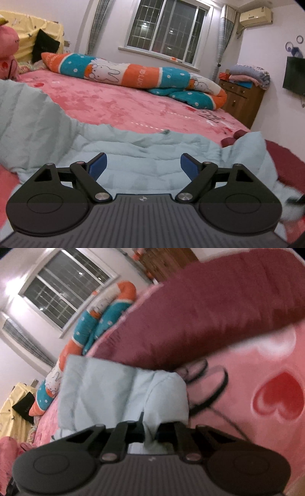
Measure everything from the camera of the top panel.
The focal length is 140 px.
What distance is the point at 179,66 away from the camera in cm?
226.0

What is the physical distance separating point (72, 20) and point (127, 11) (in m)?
0.943

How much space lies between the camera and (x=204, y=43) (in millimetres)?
2088

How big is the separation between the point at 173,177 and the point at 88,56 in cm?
99.3

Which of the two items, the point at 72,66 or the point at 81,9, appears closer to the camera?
the point at 72,66

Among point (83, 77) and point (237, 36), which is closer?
point (83, 77)

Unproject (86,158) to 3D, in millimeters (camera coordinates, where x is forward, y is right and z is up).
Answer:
(194, -90, -58)

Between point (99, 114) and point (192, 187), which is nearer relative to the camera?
point (192, 187)

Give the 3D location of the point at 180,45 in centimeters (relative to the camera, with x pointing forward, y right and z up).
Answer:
(222.3, 62.0, 133.8)

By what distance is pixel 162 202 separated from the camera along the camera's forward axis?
0.181ft

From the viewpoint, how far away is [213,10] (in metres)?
1.797

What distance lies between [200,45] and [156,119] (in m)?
2.286

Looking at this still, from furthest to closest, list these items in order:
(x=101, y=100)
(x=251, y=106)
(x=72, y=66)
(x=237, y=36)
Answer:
(x=237, y=36), (x=251, y=106), (x=72, y=66), (x=101, y=100)

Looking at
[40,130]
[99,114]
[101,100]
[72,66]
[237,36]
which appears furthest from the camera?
[237,36]

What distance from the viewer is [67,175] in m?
0.079

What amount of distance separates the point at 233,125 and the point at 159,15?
2.326 meters

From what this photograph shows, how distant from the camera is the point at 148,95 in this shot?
0.796 metres

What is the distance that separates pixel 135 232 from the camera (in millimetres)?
39

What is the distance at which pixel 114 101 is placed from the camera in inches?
22.33

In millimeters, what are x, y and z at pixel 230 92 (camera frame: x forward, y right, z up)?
(1755, 1235, 405)

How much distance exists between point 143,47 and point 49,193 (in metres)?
2.566

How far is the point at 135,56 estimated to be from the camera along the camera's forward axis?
2195 millimetres

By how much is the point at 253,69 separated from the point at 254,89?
25.3 cm
